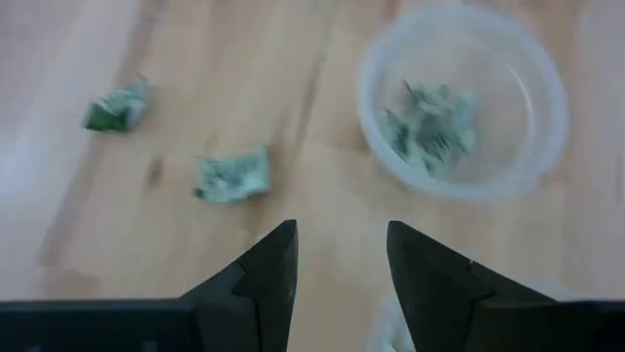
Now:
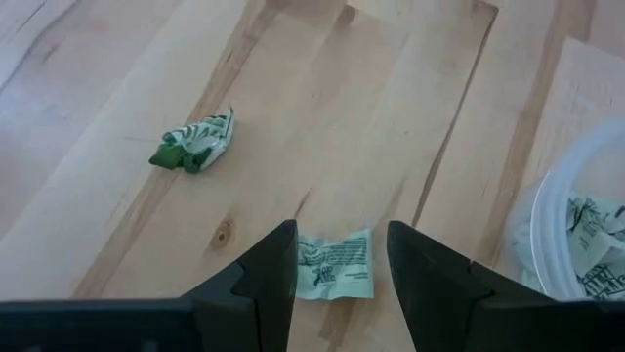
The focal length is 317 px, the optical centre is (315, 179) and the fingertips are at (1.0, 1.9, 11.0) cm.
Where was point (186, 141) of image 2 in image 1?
[110, 107]
